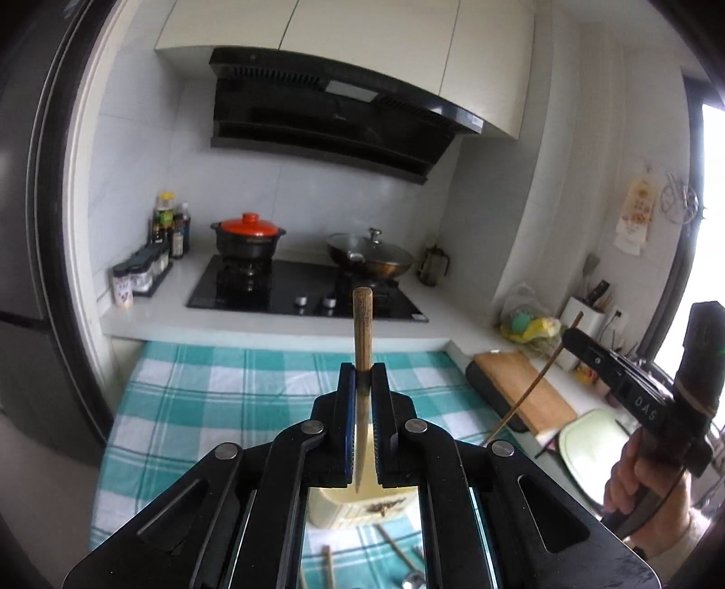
Between the point at (163, 446) and the point at (501, 120), what's the distance, in centimetres? No need to be exact. Leave out the unit. 132
Less than 150 cm between the lens and the point at (329, 85)? Yes.
Seen from the camera, which is farther off, the point at (163, 446) or the point at (300, 194)? point at (300, 194)
